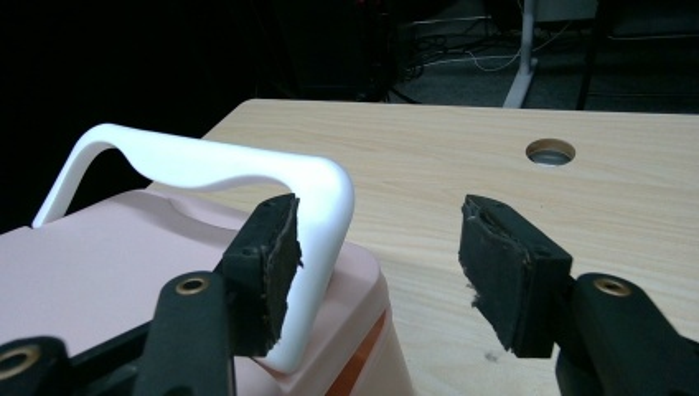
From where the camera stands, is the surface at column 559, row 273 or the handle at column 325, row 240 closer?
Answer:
The surface at column 559, row 273, by the look of it.
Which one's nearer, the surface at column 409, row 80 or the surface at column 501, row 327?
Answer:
The surface at column 501, row 327 is closer.
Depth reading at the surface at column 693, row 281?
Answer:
Looks like 10.7 in.
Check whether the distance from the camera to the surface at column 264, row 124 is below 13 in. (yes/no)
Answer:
no
